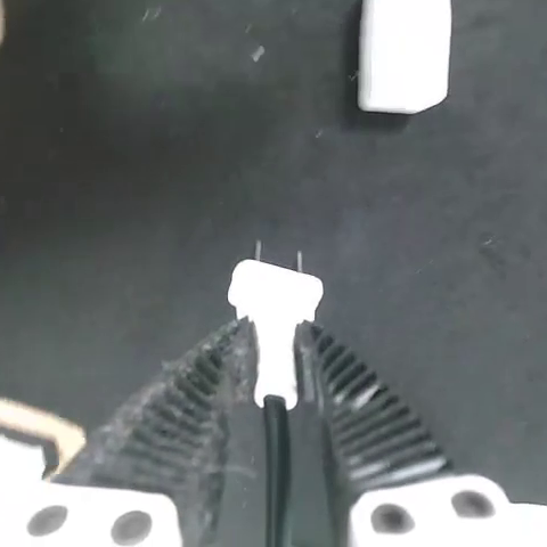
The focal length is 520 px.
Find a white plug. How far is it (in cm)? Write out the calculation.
Pixel: (403, 33)
Edges: (360, 56), (448, 56)
Size in the image = 448 − 360 = 88 px
True size ≈ 3.7 cm
Distance from the camera = focal length × true size ÷ size in the image = 520 × 3.7 ÷ 88 = 21.9 cm
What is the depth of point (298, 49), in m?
0.218
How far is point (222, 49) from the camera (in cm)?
21.0
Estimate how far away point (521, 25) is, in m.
0.244
